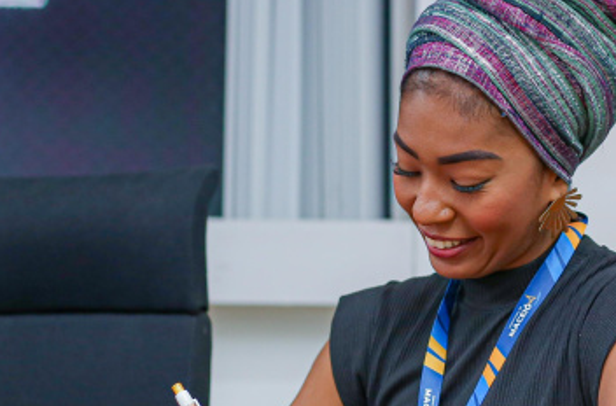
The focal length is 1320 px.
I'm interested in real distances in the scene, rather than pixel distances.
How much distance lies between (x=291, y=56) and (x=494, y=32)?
4.55 ft

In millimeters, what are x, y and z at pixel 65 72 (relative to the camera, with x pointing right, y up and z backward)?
(-572, 311, -3236)

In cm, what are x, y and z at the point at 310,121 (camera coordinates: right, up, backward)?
(1, 19, -304)

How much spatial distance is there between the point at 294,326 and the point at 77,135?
75 centimetres

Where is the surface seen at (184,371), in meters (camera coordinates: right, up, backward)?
(-0.19, -0.26, -2.07)

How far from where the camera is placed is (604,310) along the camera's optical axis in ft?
5.34

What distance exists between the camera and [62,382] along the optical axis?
216cm

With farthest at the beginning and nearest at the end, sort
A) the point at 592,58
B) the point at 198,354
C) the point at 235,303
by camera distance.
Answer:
the point at 235,303 → the point at 198,354 → the point at 592,58

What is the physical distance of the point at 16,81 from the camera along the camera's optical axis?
128 inches

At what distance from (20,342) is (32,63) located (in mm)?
1187

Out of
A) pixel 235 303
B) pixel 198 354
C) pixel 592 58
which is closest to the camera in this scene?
pixel 592 58

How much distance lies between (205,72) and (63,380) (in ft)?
3.84

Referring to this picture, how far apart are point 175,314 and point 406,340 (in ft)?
1.35

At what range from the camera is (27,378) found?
2186mm

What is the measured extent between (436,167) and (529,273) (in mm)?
216

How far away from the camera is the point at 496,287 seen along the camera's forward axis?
1805 mm

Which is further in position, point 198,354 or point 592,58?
point 198,354

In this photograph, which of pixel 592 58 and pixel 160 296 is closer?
pixel 592 58

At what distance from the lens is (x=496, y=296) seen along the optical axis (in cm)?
180

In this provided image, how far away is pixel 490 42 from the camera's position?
5.48ft

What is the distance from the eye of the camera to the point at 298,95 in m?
3.03

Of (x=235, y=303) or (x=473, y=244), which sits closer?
(x=473, y=244)

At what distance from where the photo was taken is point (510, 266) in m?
1.80
